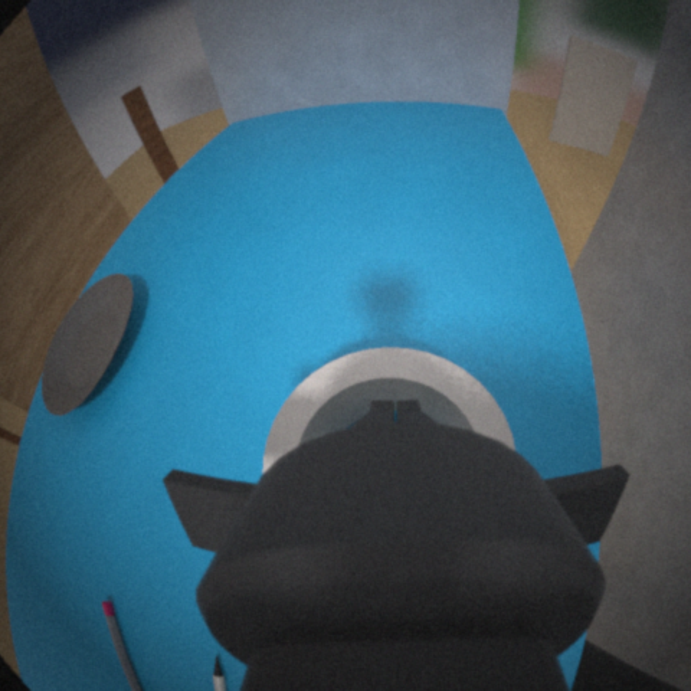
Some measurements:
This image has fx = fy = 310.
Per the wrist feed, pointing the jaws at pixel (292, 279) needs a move up.
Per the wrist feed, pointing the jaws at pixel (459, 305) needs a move up.
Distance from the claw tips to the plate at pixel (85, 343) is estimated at 13 in.
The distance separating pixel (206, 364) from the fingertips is 6 in.
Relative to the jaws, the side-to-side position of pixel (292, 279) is 3 in to the left.
